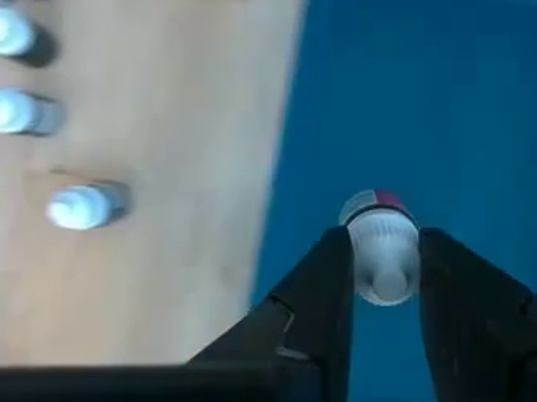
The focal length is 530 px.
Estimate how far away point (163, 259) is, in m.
0.24
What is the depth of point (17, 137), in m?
0.24
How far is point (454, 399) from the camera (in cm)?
8.1
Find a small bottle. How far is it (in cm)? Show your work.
Pixel: (8, 111)
Endpoints: (12, 134), (15, 88)
Size in pixels = √((15 - 12)² + (134 - 88)²) = 46 px
True size ≈ 1.8 cm
Distance = focal length × true size / size in pixels = 530 × 1.8 / 46 = 20.7 cm
